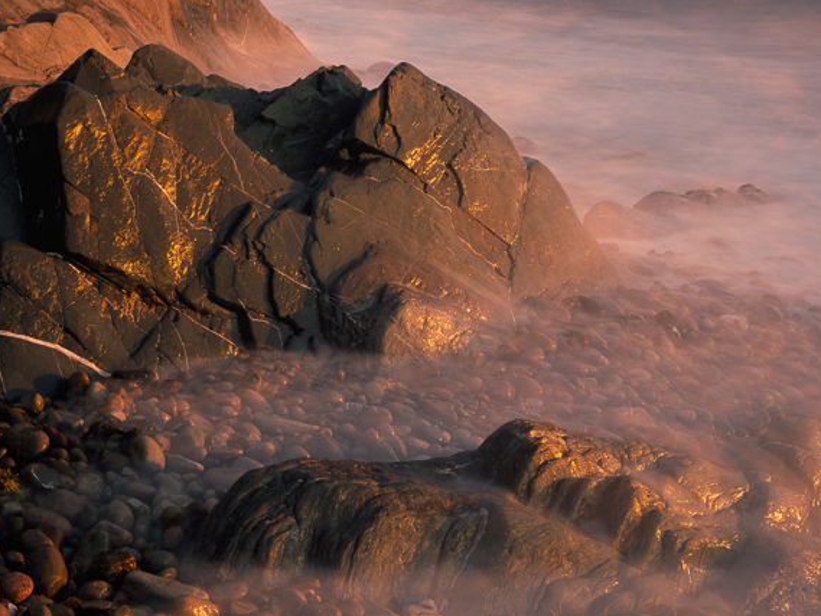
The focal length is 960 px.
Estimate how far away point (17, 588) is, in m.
3.597
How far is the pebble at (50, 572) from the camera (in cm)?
372.9
